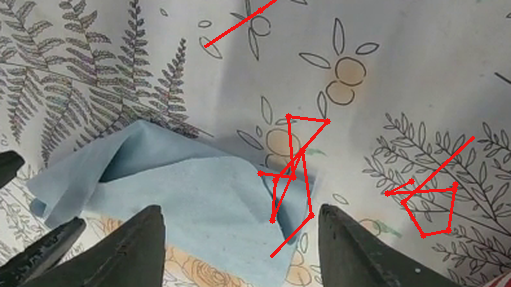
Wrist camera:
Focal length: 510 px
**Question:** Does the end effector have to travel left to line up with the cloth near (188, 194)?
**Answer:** yes

